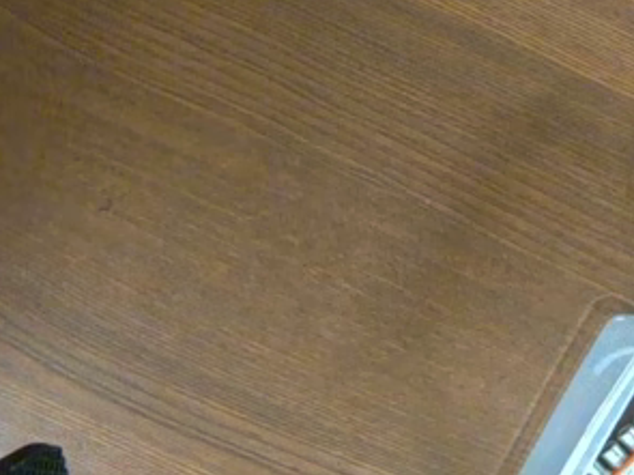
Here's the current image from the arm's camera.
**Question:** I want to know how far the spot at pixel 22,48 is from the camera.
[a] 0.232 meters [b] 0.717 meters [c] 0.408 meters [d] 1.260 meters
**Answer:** c

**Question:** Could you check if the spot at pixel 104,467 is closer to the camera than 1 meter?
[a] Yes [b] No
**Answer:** a

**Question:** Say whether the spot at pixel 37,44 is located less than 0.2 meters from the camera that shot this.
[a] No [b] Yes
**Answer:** a

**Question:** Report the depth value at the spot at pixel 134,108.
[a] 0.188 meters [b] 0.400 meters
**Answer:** b

